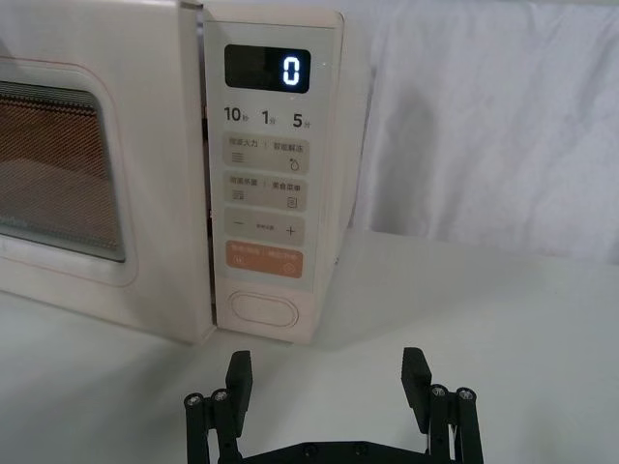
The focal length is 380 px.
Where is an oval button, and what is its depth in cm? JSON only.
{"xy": [264, 309], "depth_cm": 30.5}
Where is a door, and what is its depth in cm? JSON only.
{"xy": [144, 145], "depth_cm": 26.0}
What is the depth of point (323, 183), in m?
0.251
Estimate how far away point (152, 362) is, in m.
0.302
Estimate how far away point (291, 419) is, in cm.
26.7
